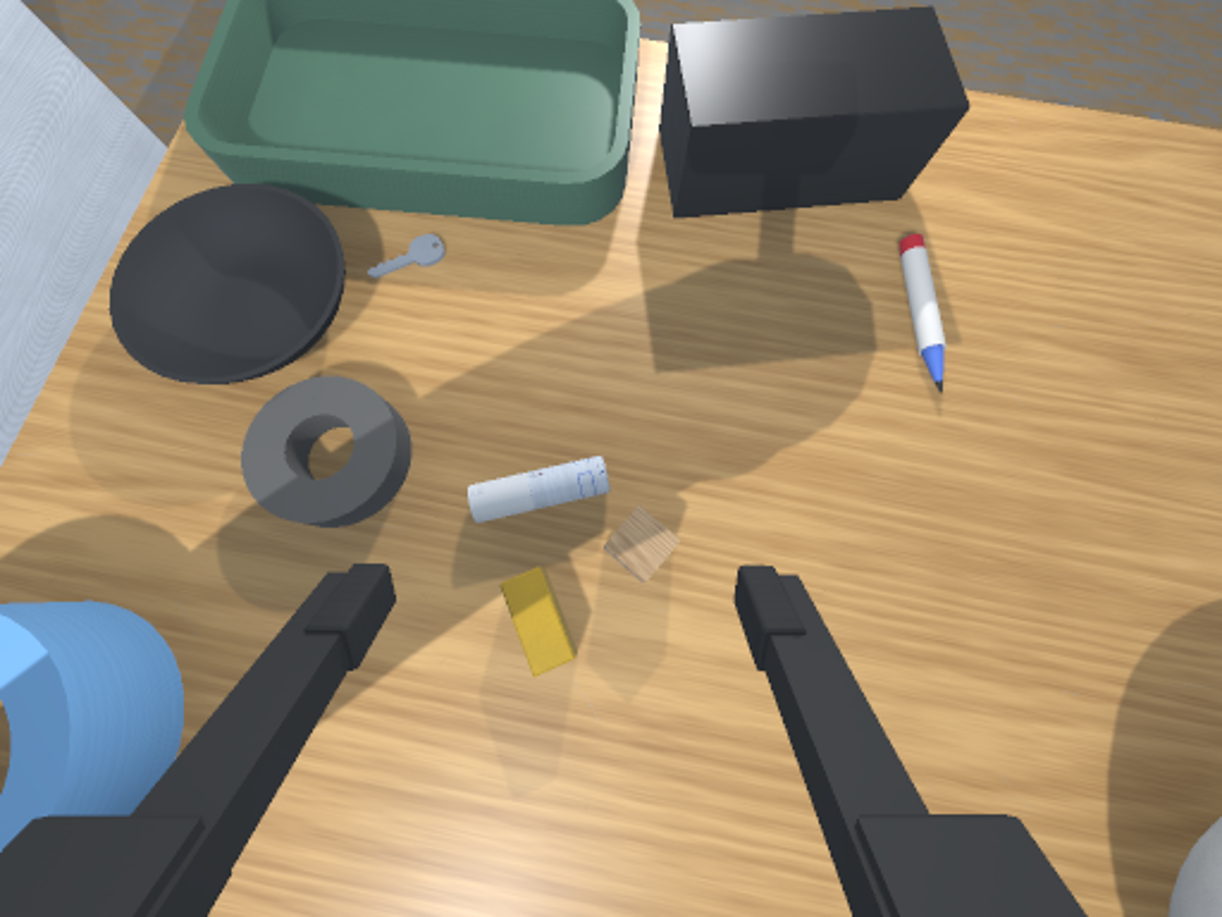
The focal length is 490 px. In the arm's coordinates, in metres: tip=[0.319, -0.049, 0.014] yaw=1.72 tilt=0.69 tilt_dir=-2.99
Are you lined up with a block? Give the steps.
Block: pixel (538, 622)
Going straight down, the gripper lands at: (583, 583)
Offset right in the picture ≈ -0.018 m
Offset up in the picture ≈ -0.015 m
Picture right, in the arm's axes = (cos(yaw), sin(yaw)) = (cos(1.72), sin(1.72)) = (-0.149, 0.989)
Picture up, in the arm's axes = (-sin(yaw), cos(yaw)) = (-0.989, -0.149)
Move = offset right × picture right + offset up × picture up = -0.018 × (-0.149, 0.989) + (-0.015) × (-0.989, -0.149) = (0.018, -0.016) m
Target = tip + move = (0.319, -0.049) + (0.018, -0.016) = (0.337, -0.065) m
Distance to move = √(0.018² + (-0.016)²) = 0.024 m
Lined up (within 0.02 m)? 0.024 ≥ 0.02, so no
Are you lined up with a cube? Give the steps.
Cube: pixel (640, 545)
Going straight down, the gripper lands at: (583, 583)
Offset right in the picture ≈ 0.026 m
Offset up in the picture ≈ 0.016 m
Picture right, in the arm's axes = (cos(yaw), sin(yaw)) = (cos(1.72), sin(1.72)) = (-0.149, 0.989)
Picture up, in the arm's axes = (-sin(yaw), cos(yaw)) = (-0.989, -0.149)
Move = offset right × picture right + offset up × picture up = 0.026 × (-0.149, 0.989) + 0.016 × (-0.989, -0.149) = (-0.020, 0.023) m
Target = tip + move = (0.319, -0.049) + (-0.020, 0.023) = (0.299, -0.026) m
Distance to move = √((-0.020)² + 0.023²) = 0.030 m
Lined up (within 0.02 m)? 0.030 ≥ 0.02, so no
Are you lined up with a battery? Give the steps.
Battery: pixel (538, 488)
Going straight down, the gripper lands at: (583, 583)
Offset right in the picture ≈ -0.021 m
Offset up in the picture ≈ 0.043 m
Picture right, in the arm's axes = (cos(yaw), sin(yaw)) = (cos(1.72), sin(1.72)) = (-0.149, 0.989)
Picture up, in the arm's axes = (-sin(yaw), cos(yaw)) = (-0.989, -0.149)
Move = offset right × picture right + offset up × picture up = -0.021 × (-0.149, 0.989) + 0.043 × (-0.989, -0.149) = (-0.039, -0.027) m
Target = tip + move = (0.319, -0.049) + (-0.039, -0.027) = (0.280, -0.076) m
Distance to move = √((-0.039)² + (-0.027)²) = 0.047 m
Lined up (within 0.02 m)? 0.047 ≥ 0.02, so no
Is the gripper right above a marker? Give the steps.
Marker: pixel (924, 304)
Going straight down, the gripper lands at: (583, 583)
Offset right in the picture ≈ 0.179 m
Offset up in the picture ≈ 0.144 m
Picture right, in the arm's axes = (cos(yaw), sin(yaw)) = (cos(1.72), sin(1.72)) = (-0.149, 0.989)
Picture up, in the arm's axes = (-sin(yaw), cos(yaw)) = (-0.989, -0.149)
Move = offset right × picture right + offset up × picture up = 0.179 × (-0.149, 0.989) + 0.144 × (-0.989, -0.149) = (-0.169, 0.156) m
Target = tip + move = (0.319, -0.049) + (-0.169, 0.156) = (0.150, 0.107) m
Distance to move = √((-0.169)² + 0.156²) = 0.230 m
Lined up (within 0.02 m)? 0.230 ≥ 0.02, so no
